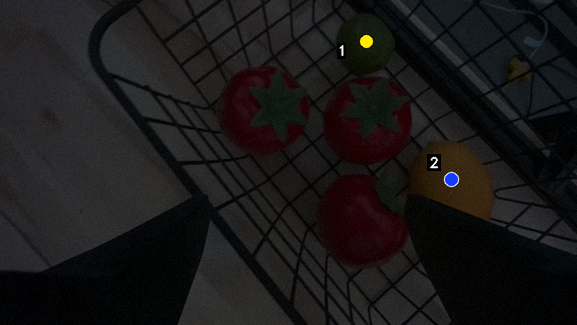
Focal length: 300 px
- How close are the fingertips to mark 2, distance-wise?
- The distance separating mark 2 from the fingertips is 6 in.
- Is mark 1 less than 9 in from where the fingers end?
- Yes.
